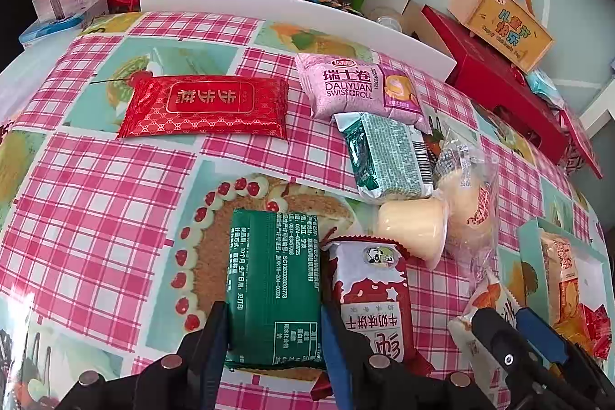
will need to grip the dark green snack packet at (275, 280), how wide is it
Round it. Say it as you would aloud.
four centimetres
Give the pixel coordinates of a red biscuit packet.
(372, 294)
